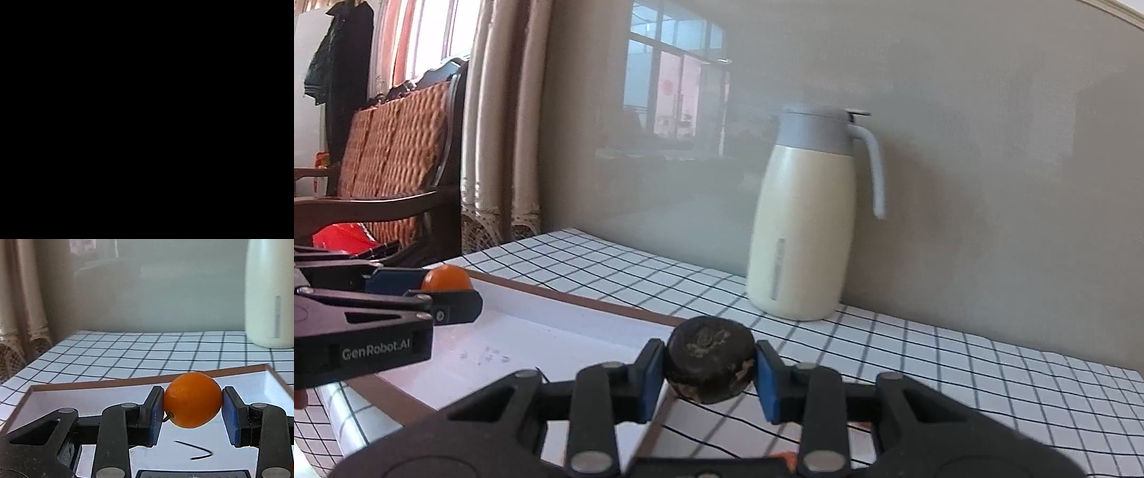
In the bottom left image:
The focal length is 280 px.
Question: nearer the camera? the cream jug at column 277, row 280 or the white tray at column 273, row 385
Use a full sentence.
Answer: Of the cream jug at column 277, row 280 and the white tray at column 273, row 385, the lower depth value goes to the white tray.

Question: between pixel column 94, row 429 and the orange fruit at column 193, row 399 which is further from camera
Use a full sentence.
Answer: Of pixel column 94, row 429 and the orange fruit at column 193, row 399, the one sitting further away is the orange fruit at column 193, row 399.

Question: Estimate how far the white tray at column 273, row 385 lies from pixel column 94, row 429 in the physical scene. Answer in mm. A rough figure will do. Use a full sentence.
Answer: The actual distance between pixel column 94, row 429 and the white tray at column 273, row 385 is close to 296 mm.

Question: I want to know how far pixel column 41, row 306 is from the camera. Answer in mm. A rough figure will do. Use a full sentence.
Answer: Along the camera's viewing axis, pixel column 41, row 306 is 713 mm out.

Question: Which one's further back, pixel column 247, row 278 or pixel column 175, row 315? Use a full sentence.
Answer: Seen from the camera, of pixel column 247, row 278 and pixel column 175, row 315 the further one is pixel column 175, row 315.

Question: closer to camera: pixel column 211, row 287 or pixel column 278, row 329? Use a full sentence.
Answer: The nearer to the camera, of pixel column 211, row 287 and pixel column 278, row 329, is pixel column 278, row 329.

